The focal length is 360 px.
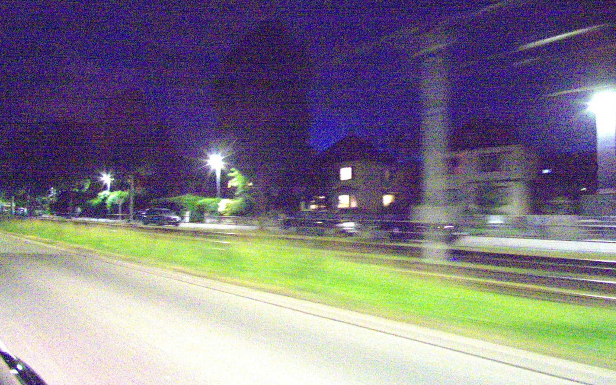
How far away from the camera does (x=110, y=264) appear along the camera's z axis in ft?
33.6

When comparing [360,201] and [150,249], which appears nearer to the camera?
[150,249]

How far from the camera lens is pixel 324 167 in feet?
120

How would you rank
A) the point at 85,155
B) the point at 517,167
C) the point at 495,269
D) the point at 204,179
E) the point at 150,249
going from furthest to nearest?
the point at 204,179 > the point at 85,155 > the point at 517,167 > the point at 150,249 > the point at 495,269

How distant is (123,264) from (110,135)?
2839 cm

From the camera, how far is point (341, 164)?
3858cm

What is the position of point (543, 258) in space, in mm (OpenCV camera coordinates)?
(6745, 1832, 10156)

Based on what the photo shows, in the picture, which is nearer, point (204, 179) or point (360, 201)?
point (360, 201)

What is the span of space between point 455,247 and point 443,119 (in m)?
6.97

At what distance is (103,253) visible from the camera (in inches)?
481

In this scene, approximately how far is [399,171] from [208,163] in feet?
121

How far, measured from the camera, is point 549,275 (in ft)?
26.6

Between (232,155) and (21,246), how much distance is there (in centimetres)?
1190

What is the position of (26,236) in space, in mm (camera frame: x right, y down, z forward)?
(-15796, 2407, 20879)

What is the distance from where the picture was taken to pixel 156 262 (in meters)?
9.89

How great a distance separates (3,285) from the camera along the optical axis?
8065 mm

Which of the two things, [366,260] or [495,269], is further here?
[366,260]

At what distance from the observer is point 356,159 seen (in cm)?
3842

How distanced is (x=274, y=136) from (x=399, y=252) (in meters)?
9.84

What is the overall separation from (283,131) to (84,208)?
60.4 meters

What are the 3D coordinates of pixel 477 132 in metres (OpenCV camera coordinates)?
(14.21, -4.87, 30.09)

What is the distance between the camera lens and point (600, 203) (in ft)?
94.7

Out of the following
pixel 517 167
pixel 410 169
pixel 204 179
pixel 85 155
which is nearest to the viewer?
pixel 517 167
